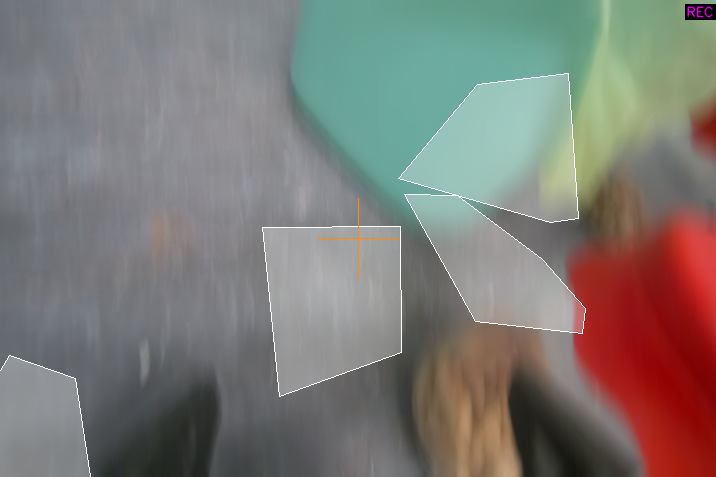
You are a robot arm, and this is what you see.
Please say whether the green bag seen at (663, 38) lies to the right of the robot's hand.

yep

